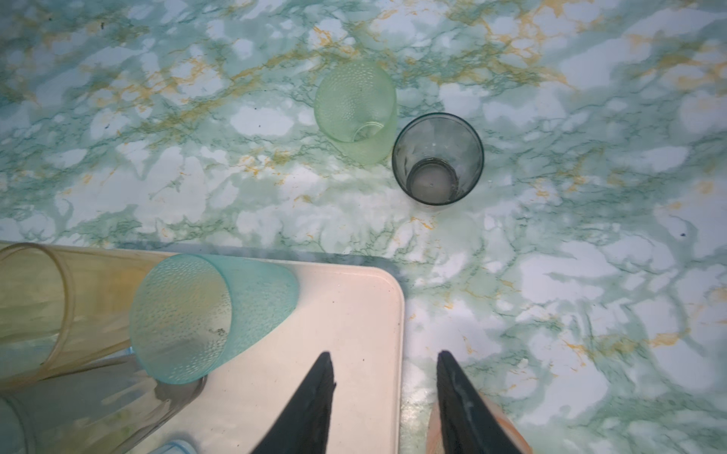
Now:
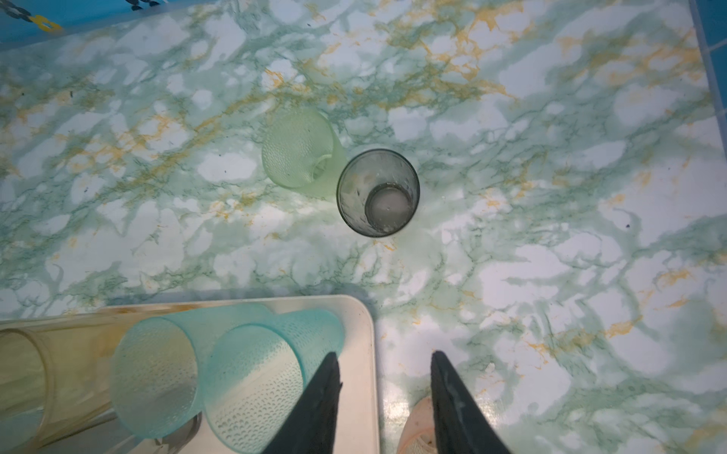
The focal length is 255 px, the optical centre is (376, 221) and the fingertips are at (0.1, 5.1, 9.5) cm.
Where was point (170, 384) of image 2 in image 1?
[188, 333]
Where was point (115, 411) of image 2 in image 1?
[131, 351]
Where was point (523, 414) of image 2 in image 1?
[554, 416]
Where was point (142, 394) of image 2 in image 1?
[161, 338]
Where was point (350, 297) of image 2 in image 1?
[380, 272]
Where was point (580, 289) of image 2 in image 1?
[626, 293]
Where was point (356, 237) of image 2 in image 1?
[393, 211]
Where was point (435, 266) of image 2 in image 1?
[474, 251]
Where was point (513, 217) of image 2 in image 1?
[562, 210]
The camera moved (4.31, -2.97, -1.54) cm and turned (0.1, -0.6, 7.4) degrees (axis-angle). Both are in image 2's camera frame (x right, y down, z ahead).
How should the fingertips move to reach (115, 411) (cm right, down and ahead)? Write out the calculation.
Same point in image 1: (131, 351)
Lens distortion: small
Without the rotation = (131, 351) rotated by (-0.1, 0.6, -7.4) degrees = (154, 380)
Disparity in x = 154 - 115 = 39 px
Pixels from centre = 154 - 376 = -222 px
Depth = (focal length * move right - pixels from centre * move ahead) / disparity = (255 * 4.31 - (-222) * (-1.54)) / 39 = (1099.05 - 341.88) / 39 = 757.17 / 39 = 19.4 cm
Right of the camera: about -20.0 cm
Down from the camera: about 13.5 cm
Offset = (right, down, depth) - fingertips = (-20.0, 13.5, 19.4) - (0.1, 5.1, 9.5) = (-20.1, 8.4, 9.9) cm
Between the fingers? no
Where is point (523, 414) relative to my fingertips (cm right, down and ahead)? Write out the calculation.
Same point in image 1: (554, 416)
Lens distortion: small
Without the rotation = (554, 416) rotated by (-0.1, 0.6, -7.4) degrees = (582, 393)
Disparity in x = 582 - 523 = 59 px
Pixels from centre = 582 - 376 = 206 px
Depth = (focal length * move right - pixels from centre * move ahead) / disparity = (255 * 4.31 - 206 * (-1.54)) / 59 = (1099.05 - (-317.24)) / 59 = 1416.29 / 59 = 24.0 cm
Right of the camera: about 13.7 cm
Down from the camera: about 17.0 cm
Offset = (right, down, depth) - fingertips = (13.7, 17.0, 24.0) - (0.1, 5.1, 9.5) = (13.6, 11.9, 14.5) cm
Between the fingers? no
